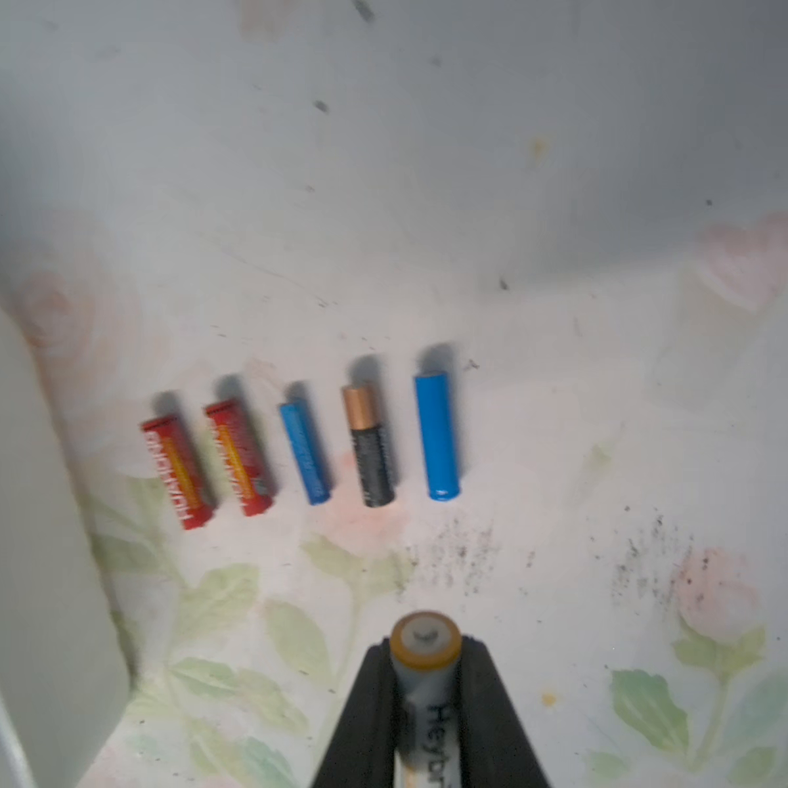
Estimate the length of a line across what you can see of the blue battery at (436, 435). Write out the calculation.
Real span ≈ 4.9 cm
Edge pixels: (431, 373), (443, 500)
Span in pixels = √((443 - 431)² + (500 - 373)²) = 128 px
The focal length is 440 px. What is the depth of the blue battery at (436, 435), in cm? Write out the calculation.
Depth = focal length · real span / span in pixels = 440 · 4.9 / 128 = 16.8 cm
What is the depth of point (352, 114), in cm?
16.5
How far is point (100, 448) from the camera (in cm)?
20.5
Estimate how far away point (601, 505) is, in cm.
18.9
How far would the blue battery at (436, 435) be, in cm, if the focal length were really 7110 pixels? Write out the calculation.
Depth = focal length · real span / span in pixels = 7110 · 4.9 / 128 = 272.2 cm
